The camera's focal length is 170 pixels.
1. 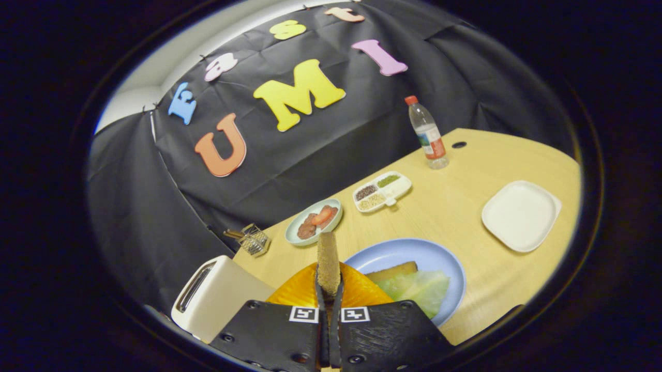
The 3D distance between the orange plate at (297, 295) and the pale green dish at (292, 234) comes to 42.0 centimeters.
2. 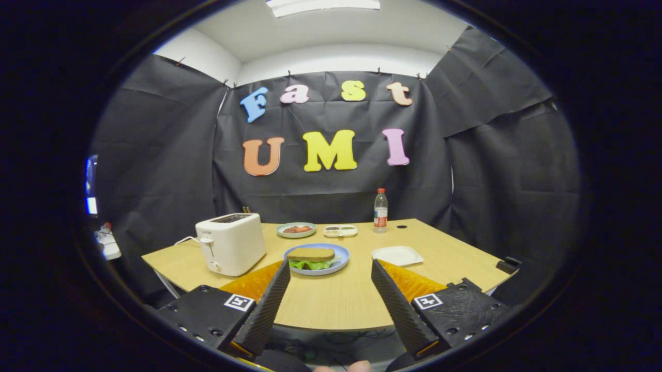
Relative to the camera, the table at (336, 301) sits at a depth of 25.6 centimeters.
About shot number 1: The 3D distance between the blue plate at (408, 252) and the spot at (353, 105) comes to 68.4 centimeters.
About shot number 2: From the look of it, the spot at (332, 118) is 108.7 centimeters from the camera.
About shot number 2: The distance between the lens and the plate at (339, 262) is 43.9 centimeters.
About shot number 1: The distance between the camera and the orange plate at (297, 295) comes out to 8.0 centimeters.
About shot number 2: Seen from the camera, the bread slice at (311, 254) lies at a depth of 44.3 centimeters.
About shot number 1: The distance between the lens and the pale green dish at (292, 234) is 47.8 centimeters.
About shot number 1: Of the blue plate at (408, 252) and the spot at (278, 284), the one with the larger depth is the spot at (278, 284).
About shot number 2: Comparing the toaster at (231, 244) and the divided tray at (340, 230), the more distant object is the divided tray.
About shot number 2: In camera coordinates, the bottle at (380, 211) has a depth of 72.6 centimeters.
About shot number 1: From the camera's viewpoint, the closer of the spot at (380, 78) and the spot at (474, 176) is the spot at (474, 176).
